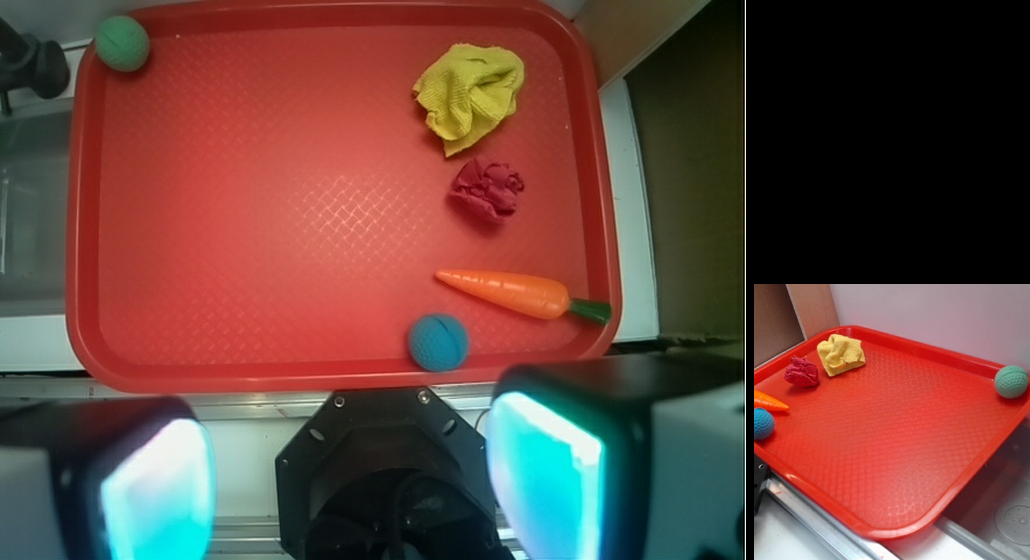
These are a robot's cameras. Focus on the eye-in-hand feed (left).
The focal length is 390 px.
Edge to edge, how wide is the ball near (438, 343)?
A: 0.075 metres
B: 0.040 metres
B
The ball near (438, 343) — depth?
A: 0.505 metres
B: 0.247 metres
B
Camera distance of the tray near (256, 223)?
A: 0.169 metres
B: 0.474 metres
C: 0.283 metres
C
